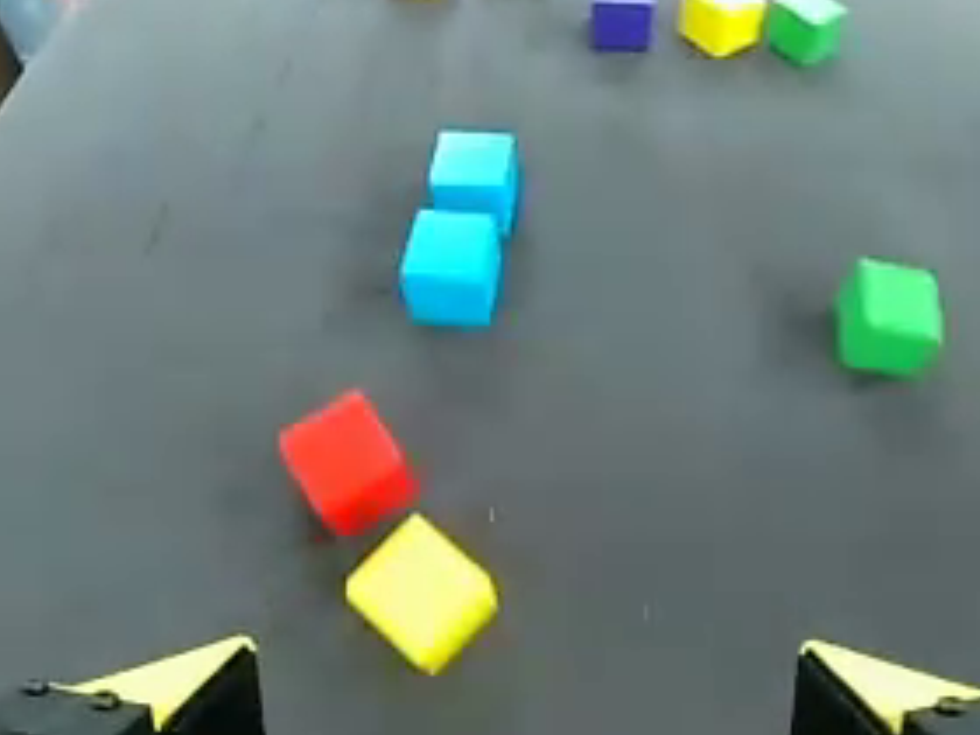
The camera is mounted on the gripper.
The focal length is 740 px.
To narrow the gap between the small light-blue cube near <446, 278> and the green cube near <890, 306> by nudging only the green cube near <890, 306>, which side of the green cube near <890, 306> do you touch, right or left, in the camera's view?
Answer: right
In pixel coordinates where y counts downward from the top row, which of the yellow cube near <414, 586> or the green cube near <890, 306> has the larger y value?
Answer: the yellow cube
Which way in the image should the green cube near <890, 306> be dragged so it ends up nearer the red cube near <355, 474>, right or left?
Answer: left
